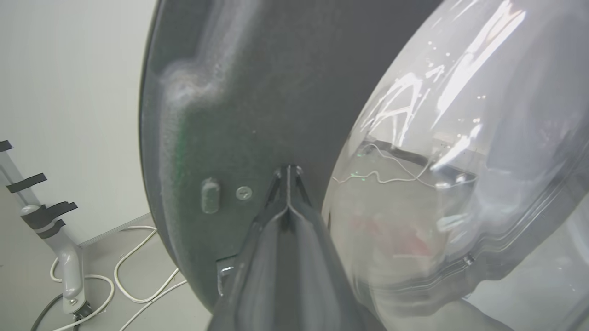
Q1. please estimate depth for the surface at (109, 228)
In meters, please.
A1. From the viewpoint of this photo, the surface at (109, 228) is 0.736 meters away.

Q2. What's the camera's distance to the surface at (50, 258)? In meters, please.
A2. The depth of the surface at (50, 258) is 0.784 meters.

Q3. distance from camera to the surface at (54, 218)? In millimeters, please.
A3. The distance from the camera to the surface at (54, 218) is 616 millimeters.

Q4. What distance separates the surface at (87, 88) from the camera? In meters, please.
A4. The range from the camera to the surface at (87, 88) is 0.548 meters.

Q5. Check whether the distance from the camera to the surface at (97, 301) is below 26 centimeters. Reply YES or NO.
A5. NO

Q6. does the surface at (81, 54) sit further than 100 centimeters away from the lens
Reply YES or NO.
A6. NO

